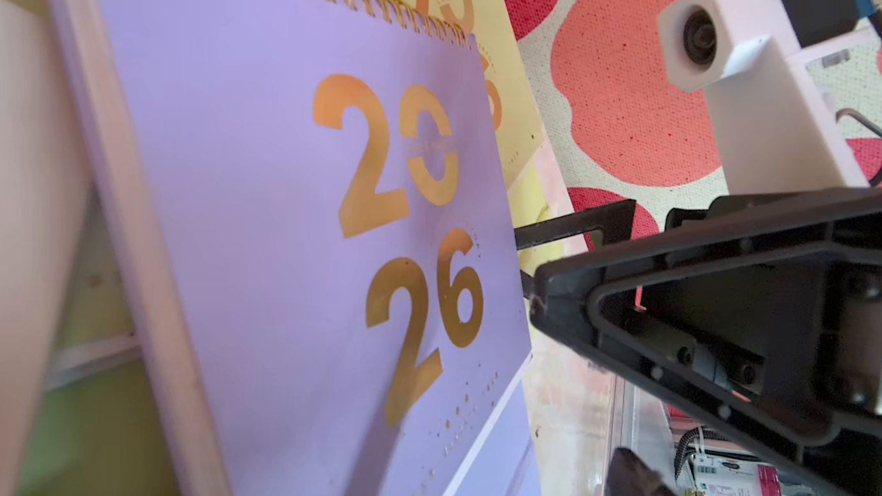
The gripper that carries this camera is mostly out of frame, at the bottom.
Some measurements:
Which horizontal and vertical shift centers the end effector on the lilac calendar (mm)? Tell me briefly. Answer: Just 23 mm left and 67 mm up.
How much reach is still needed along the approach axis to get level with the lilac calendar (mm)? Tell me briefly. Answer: Around 27 mm forward.
